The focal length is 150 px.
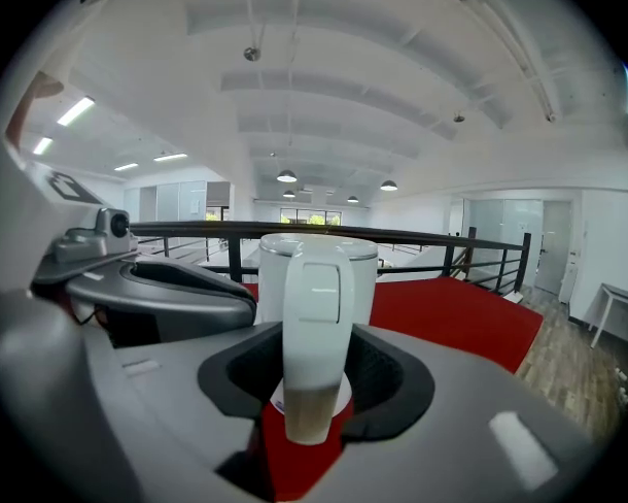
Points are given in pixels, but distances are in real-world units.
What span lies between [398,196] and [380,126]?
2774 mm

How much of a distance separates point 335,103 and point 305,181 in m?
3.969

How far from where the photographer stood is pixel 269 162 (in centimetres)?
522.6

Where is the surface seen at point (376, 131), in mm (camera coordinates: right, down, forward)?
(1619, -3144, 3271)

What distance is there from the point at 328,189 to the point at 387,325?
22.280ft

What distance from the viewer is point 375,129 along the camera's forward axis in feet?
10.462

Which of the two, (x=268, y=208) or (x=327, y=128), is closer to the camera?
(x=327, y=128)

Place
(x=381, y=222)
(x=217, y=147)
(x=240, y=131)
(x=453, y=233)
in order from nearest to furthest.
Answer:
(x=217, y=147), (x=240, y=131), (x=453, y=233), (x=381, y=222)

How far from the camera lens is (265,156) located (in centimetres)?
477.9

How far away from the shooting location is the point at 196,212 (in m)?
4.455

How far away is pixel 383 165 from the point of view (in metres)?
4.989

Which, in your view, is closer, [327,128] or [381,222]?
[327,128]

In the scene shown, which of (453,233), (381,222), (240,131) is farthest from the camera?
(381,222)

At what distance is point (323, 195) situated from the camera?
21.024 ft

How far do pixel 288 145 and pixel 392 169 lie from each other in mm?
3962

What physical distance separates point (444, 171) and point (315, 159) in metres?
4.020

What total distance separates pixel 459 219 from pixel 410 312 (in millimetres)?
5885

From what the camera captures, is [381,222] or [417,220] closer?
[417,220]

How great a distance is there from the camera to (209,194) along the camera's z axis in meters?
5.160

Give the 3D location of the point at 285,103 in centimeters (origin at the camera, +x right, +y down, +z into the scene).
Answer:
(-63.6, -317.4, 254.4)

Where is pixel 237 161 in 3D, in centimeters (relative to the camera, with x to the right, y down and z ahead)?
(-227.2, -263.0, 392.2)

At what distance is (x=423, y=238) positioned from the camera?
82.0 cm

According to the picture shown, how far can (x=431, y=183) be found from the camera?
3.657m
